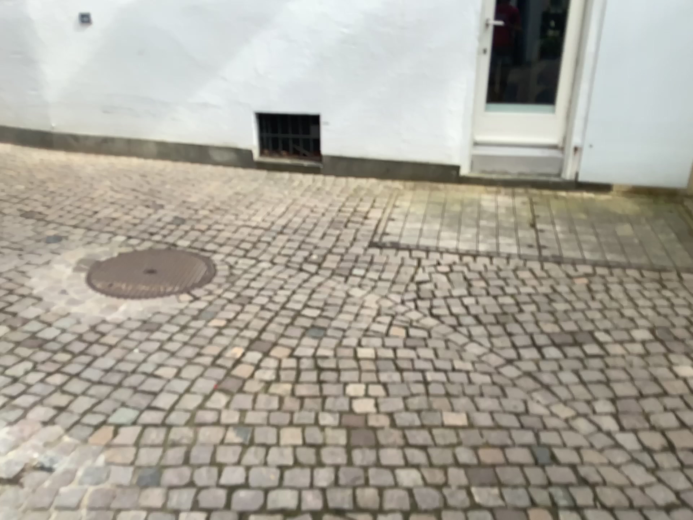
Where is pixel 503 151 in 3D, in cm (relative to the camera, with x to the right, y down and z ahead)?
(133, -89, 468)

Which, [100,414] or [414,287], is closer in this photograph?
[100,414]

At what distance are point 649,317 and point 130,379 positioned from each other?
100 inches

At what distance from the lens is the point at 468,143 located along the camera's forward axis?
184 inches

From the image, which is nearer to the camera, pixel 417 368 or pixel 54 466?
pixel 54 466

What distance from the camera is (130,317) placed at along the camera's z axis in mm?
2883

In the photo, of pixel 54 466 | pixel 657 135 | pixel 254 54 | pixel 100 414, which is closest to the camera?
pixel 54 466

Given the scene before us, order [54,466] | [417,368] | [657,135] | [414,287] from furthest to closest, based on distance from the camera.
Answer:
1. [657,135]
2. [414,287]
3. [417,368]
4. [54,466]

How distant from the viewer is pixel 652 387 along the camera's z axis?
8.01 feet

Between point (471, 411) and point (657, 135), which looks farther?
point (657, 135)

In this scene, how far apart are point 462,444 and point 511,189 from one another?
9.60 feet

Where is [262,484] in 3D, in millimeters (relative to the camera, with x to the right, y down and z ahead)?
(-257, 739, 1884)

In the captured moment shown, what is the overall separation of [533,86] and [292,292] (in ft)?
9.35

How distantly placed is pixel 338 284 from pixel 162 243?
1.29 meters

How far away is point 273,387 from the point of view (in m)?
2.37

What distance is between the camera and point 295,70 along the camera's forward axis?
187 inches

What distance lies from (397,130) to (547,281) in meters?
2.03

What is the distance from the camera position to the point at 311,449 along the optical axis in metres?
2.05

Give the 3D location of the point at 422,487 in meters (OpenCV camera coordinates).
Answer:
(0.27, 0.75, 1.90)

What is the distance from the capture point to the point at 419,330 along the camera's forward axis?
285 cm

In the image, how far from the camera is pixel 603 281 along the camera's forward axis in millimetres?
3303

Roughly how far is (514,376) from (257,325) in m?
1.24

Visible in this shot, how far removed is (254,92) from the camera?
494 cm
